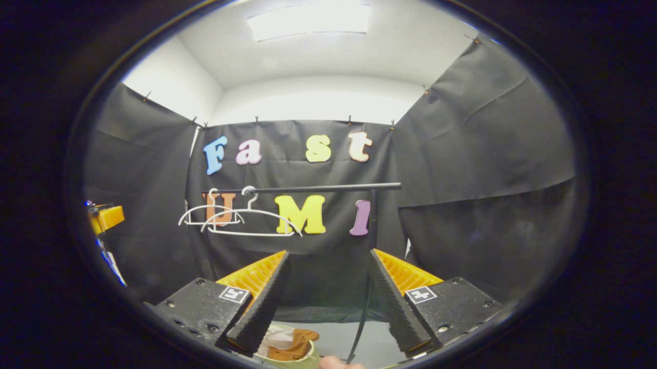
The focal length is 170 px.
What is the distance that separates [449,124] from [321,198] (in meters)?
0.995

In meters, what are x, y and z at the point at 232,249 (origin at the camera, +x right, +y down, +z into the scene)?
(-0.708, 0.504, 0.968)

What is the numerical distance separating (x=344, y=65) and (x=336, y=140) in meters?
1.767

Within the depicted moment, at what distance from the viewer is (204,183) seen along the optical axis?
104.2 cm

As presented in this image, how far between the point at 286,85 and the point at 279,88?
12.7cm

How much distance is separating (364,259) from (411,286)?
120.1 cm

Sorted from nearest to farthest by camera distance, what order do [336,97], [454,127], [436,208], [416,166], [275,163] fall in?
[454,127] < [436,208] < [416,166] < [275,163] < [336,97]

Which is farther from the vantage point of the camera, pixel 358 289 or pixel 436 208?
pixel 358 289

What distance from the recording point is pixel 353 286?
1.088 metres

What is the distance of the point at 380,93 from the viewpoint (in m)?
1.998

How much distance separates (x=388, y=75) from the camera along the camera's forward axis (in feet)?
6.776

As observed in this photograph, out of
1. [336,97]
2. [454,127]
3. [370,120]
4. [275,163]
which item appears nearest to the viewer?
[454,127]

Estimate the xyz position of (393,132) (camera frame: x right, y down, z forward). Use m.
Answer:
(0.601, -0.603, 1.394)

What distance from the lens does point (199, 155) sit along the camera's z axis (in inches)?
40.68

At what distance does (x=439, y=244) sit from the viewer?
0.689 m

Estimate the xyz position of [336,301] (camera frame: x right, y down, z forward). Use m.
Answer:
(0.050, 1.048, 1.056)

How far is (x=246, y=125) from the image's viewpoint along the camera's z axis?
3.980 ft

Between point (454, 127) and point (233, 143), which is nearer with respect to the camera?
point (454, 127)

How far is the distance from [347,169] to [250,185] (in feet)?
2.470

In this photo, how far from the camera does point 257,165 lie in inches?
45.78

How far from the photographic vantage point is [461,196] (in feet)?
1.874

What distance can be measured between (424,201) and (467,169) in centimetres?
37.6

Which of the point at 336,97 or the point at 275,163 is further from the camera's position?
the point at 336,97
